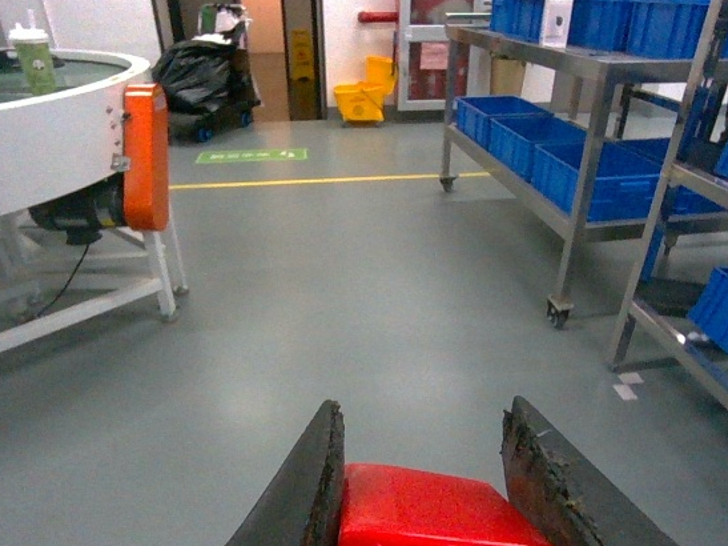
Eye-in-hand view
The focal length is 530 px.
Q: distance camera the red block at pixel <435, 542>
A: 7 centimeters
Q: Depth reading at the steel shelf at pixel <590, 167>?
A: 166 centimeters
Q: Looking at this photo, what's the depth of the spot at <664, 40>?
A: 169 centimeters
